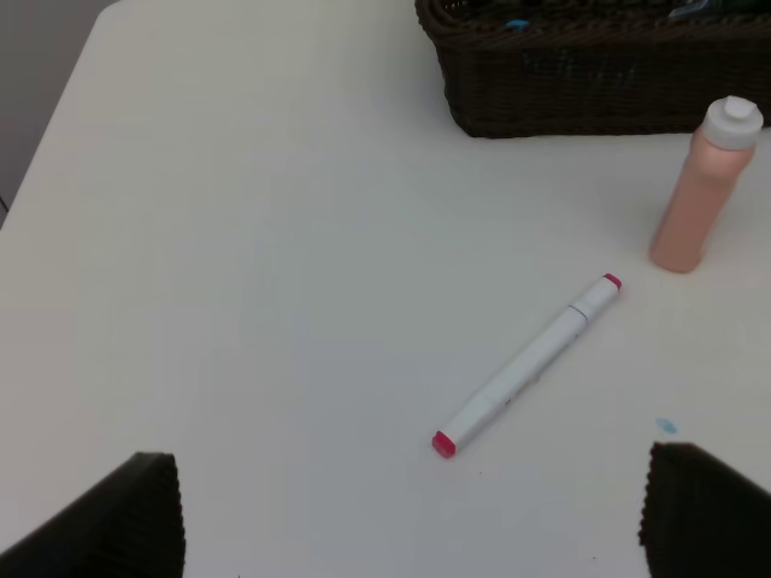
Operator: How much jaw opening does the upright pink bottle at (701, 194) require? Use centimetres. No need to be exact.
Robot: about 3cm
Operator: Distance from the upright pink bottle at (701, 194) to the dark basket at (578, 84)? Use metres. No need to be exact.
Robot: about 0.12m
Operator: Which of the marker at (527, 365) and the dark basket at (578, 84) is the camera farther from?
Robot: the dark basket
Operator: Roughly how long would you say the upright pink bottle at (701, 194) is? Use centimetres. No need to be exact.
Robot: about 11cm
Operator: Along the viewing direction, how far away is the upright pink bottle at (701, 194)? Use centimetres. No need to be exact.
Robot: about 42cm
